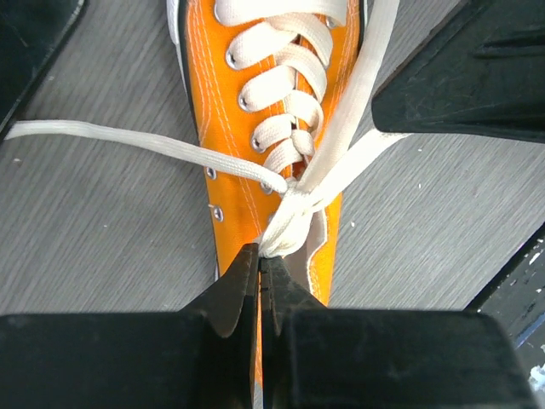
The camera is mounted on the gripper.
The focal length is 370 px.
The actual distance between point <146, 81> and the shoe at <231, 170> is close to 7.1 cm.
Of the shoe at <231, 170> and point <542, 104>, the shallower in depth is point <542, 104>.
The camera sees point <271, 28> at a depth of 13.8 cm.
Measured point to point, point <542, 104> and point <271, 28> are 9.1 cm apart.
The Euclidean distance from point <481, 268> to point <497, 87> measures 21.3 cm.
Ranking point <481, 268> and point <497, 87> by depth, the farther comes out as point <481, 268>.
